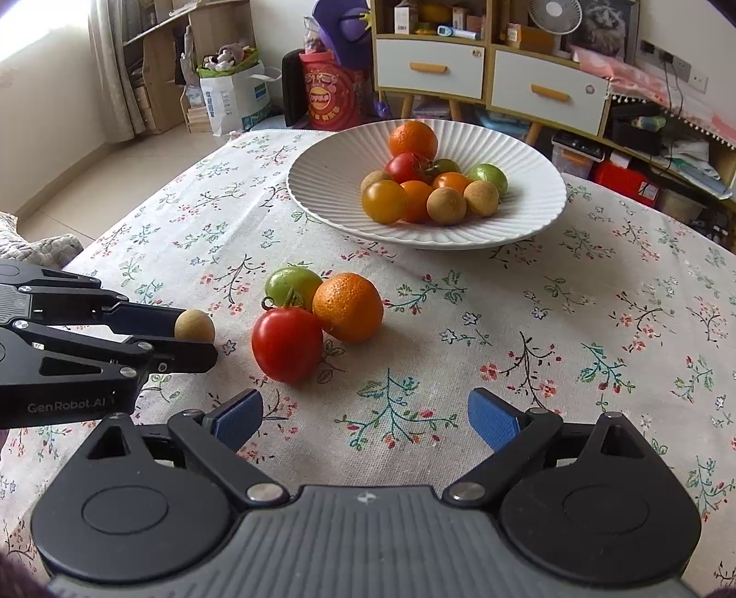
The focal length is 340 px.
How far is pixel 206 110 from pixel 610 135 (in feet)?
5.345

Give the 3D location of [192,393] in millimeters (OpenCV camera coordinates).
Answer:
(-95, 45, 168)

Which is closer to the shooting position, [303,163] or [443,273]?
[443,273]

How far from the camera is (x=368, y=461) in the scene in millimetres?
141

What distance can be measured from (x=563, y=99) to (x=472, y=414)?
1.049m

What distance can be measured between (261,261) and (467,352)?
0.501ft

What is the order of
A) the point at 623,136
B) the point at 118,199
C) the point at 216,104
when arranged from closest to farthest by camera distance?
the point at 623,136
the point at 118,199
the point at 216,104

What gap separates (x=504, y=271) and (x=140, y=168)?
171.7 cm

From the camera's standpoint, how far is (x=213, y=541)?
0.040 meters

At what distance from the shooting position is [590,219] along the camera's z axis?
253mm

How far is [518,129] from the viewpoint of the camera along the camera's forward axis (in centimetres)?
92.3

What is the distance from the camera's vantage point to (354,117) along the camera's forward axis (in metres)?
1.195

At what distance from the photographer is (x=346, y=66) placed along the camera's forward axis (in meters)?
1.001

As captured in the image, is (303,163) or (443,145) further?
(443,145)

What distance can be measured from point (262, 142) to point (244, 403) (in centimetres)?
39.0

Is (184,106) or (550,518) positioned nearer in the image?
(550,518)

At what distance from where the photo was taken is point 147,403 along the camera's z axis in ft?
0.537

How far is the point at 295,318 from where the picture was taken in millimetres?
161

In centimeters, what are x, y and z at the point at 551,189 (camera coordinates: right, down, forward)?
(13.2, -8.8, 20.6)

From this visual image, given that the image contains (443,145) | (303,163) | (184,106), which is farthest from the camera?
(184,106)

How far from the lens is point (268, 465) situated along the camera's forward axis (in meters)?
0.142

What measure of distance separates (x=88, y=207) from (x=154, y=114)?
81.0 cm

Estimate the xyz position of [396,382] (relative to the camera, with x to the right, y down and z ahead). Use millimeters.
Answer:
(16, 34, 166)
